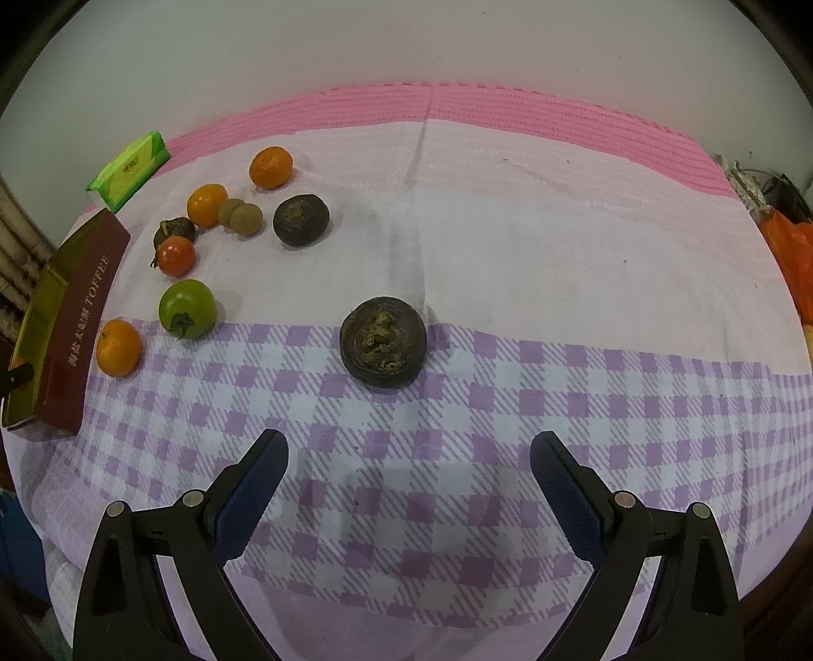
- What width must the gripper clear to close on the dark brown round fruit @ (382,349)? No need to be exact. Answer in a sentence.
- A gripper closing on the dark brown round fruit @ (382,349) needs an opening of about 41 mm.
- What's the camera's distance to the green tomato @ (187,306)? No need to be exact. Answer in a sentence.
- Measured from the camera, the green tomato @ (187,306) is 145 mm away.
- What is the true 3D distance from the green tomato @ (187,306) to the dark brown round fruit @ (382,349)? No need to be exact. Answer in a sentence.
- distance from the green tomato @ (187,306) to the dark brown round fruit @ (382,349) is roughly 118 mm
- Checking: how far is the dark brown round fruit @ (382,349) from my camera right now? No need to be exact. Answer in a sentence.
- Looking through the camera, the dark brown round fruit @ (382,349) is about 134 mm away.
